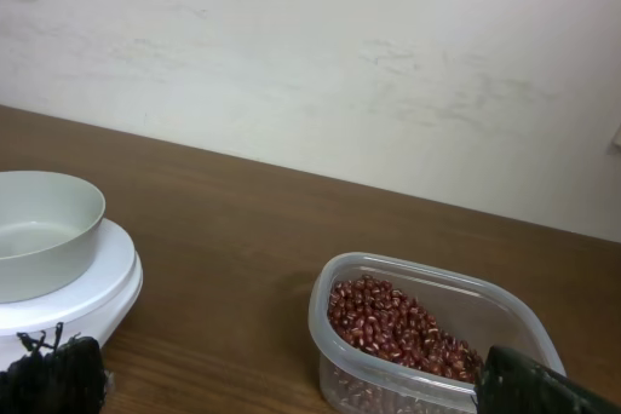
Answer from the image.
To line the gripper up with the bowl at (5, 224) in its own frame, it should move 0.238 meters to the left and 0.065 meters down.
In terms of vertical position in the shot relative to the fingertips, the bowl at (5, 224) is further up.
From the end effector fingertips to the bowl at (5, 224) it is 0.325 meters.
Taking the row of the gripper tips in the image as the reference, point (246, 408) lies below it.
